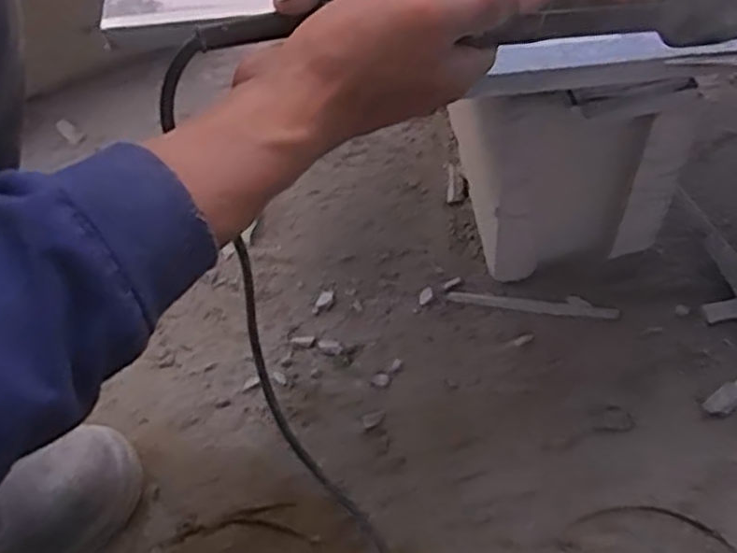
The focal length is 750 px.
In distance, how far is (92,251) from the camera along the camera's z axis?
272 mm

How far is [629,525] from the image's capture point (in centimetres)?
54.0

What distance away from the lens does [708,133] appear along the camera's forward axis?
2.407ft

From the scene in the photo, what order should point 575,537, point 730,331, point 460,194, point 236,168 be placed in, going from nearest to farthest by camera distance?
point 236,168
point 575,537
point 730,331
point 460,194

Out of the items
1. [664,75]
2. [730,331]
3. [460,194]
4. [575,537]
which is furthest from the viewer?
[460,194]

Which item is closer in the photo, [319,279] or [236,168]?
[236,168]

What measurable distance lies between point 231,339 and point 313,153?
0.370m

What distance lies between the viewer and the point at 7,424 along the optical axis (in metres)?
0.257

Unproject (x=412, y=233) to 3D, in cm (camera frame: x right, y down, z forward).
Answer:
(4.1, -4.0, 69.2)

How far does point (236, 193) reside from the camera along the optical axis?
1.016 ft

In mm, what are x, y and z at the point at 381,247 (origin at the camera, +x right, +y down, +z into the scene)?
(12, -27, 687)

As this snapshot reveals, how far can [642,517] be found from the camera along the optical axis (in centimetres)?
54.2

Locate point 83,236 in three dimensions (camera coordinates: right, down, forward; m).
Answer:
(-0.101, -0.014, 0.273)

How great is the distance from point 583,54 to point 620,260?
257 millimetres

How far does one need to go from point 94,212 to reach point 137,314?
0.134 ft

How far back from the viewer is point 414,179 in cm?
72.7

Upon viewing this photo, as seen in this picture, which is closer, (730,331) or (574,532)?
(574,532)

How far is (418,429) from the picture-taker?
0.596 metres

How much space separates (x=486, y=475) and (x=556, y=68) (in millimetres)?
310

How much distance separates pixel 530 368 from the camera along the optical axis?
61.0 centimetres

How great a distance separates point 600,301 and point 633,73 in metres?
0.241

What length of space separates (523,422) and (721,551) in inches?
6.62

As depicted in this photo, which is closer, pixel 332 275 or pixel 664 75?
pixel 664 75
